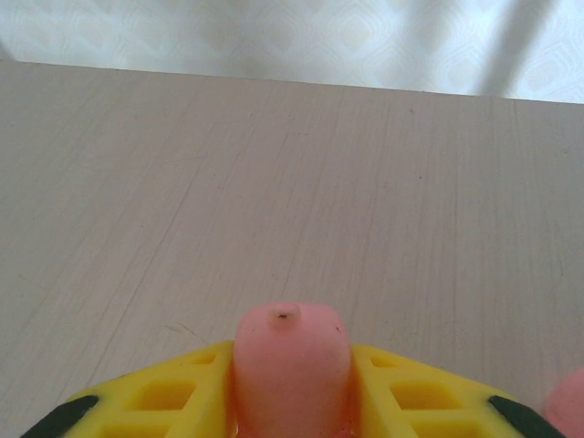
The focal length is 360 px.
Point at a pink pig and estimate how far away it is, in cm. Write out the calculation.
Location: (292, 364)
Opposite edges: (234, 370), (349, 370)
Span in the image = 349 - 234 = 115 px
True span ≈ 2.6 cm
Depth = focal length × true span / span in the image = 360 × 2.6 / 115 = 8.1 cm
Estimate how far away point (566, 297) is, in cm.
11.6
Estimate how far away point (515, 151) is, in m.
0.152
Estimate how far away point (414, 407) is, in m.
0.072
